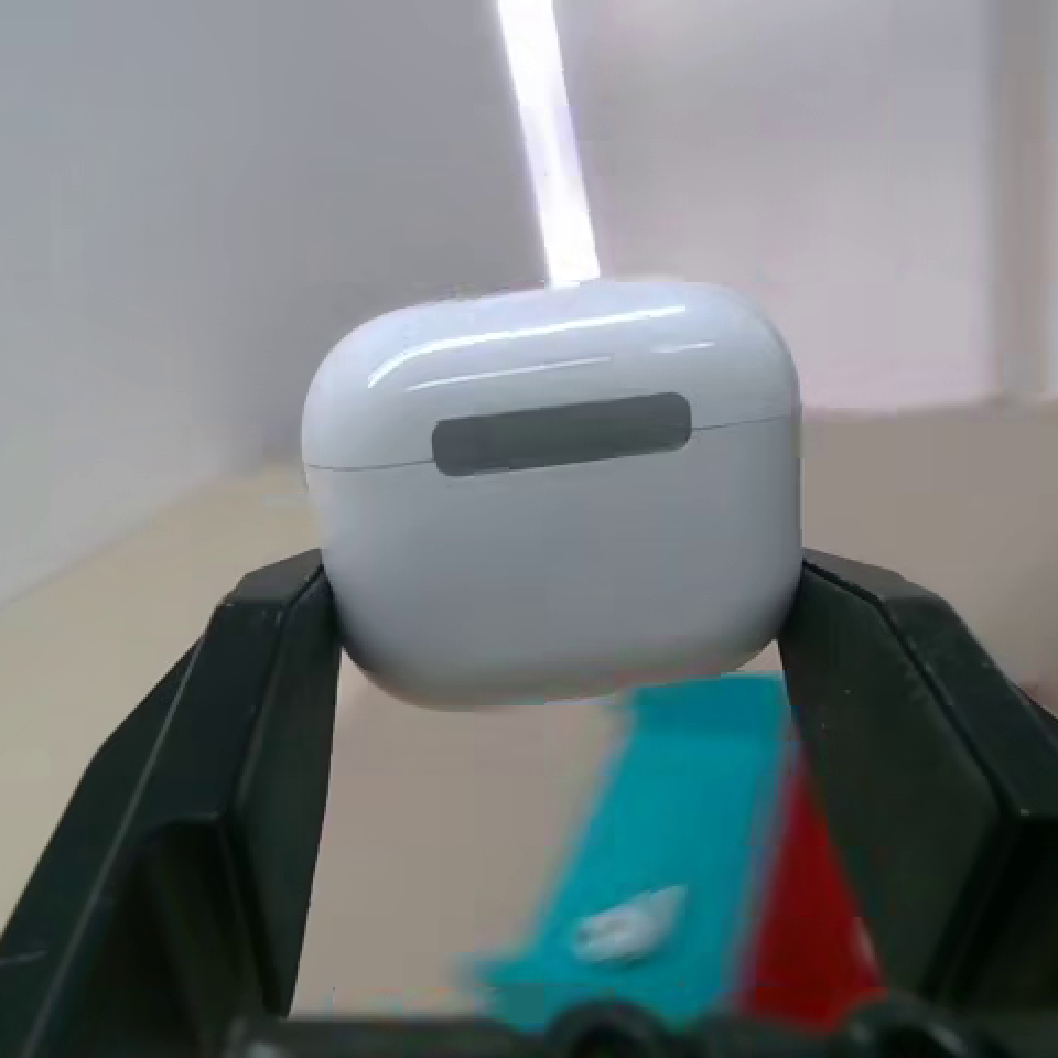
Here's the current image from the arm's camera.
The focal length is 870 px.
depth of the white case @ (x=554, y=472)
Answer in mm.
83

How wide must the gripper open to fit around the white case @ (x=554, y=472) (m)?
0.047

